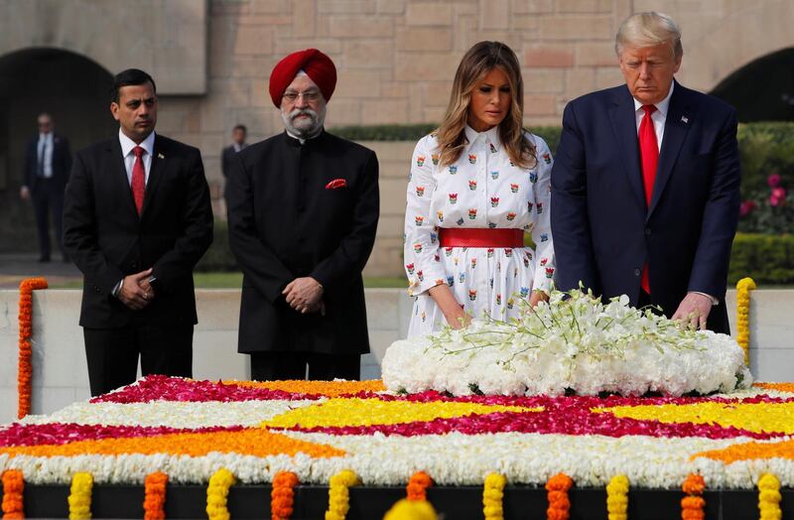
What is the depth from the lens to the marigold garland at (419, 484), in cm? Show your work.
Edges: (420, 471), (419, 500)
Physical span across the line of sight ≈ 6.7 cm
Apparent span = sqrt((420 - 419)^2 + (500 - 471)^2) = 29 px
Focal length ≈ 2890 px
Depth = focal length * physical span / apparent span = 2890 * 6.7 / 29 = 667.7 cm
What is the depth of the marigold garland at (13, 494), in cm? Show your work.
Edges: (11, 469), (14, 519)
Physical span across the line of sight ≈ 12.0 cm
Apparent span = sqrt((14 - 11)^2 + (519 - 469)^2) = 50 px
Depth = focal length * physical span / apparent span = 2890 * 12.0 / 50 = 693.6 cm
